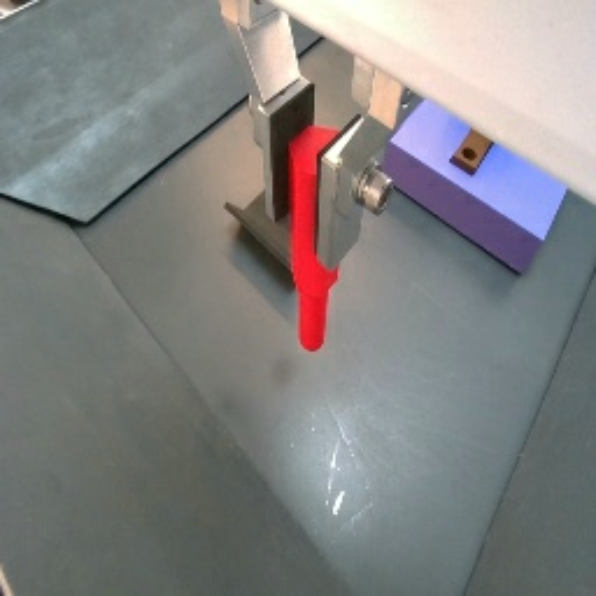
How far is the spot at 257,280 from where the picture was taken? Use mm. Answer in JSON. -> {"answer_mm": 463}
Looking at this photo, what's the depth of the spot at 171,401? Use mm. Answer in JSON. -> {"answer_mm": 357}
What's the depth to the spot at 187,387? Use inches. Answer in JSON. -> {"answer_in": 15.2}
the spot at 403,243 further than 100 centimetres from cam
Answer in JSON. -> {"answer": false}
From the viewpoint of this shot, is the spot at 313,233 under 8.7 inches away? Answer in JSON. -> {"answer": true}
